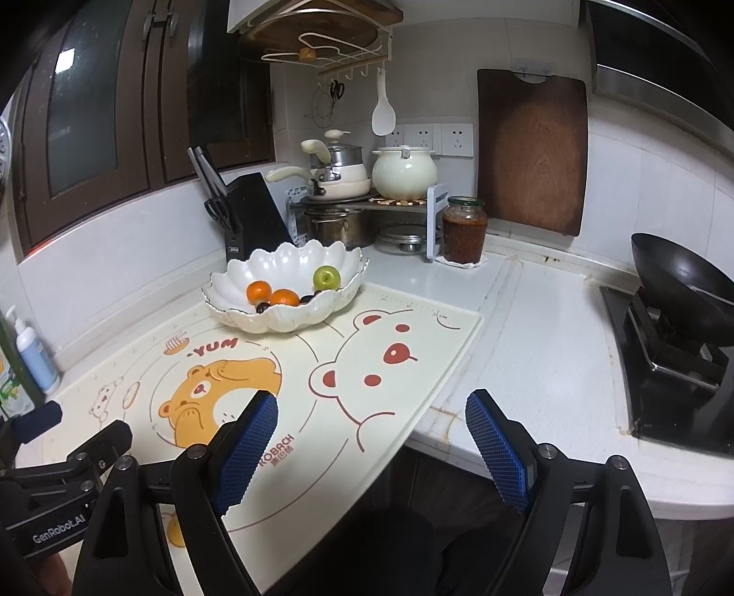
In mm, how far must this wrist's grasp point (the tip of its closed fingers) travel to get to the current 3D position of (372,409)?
170

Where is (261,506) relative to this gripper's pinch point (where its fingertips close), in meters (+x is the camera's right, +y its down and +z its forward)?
(-0.095, 0.128, 0.061)

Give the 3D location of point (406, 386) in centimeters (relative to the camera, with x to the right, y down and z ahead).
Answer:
(4.0, 8.1, 31.3)

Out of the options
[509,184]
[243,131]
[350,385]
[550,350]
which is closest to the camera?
[350,385]

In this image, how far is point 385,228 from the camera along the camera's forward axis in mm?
709

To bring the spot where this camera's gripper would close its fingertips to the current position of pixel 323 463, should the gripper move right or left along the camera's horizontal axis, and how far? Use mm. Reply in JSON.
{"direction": "left", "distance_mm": 44}

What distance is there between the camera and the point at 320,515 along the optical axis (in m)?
0.19

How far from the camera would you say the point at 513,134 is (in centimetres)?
49.4

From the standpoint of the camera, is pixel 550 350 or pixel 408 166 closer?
pixel 550 350

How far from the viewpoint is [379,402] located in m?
0.29

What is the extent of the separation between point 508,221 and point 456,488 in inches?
24.60

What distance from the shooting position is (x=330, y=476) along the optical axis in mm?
220

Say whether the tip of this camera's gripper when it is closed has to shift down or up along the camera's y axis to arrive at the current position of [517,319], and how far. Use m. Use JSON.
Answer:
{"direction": "up", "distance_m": 0.030}

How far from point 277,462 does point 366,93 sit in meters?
0.80

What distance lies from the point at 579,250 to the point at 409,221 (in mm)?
479

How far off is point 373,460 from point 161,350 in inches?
15.52

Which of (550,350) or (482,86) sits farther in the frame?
(482,86)

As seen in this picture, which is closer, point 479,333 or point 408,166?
point 479,333

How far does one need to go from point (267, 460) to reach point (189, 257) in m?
0.55

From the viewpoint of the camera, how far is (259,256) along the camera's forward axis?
54.8 cm

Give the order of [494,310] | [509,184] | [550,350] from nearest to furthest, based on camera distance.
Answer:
[550,350] < [494,310] < [509,184]

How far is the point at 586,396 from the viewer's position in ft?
0.87

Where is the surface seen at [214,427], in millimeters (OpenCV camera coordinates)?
(-174, 124, 262)

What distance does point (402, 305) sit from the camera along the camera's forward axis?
0.47m

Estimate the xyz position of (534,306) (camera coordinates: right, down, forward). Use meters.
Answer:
(0.294, -0.017, 0.450)

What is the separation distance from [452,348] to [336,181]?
1.650 ft

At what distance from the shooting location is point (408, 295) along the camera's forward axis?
1.636ft
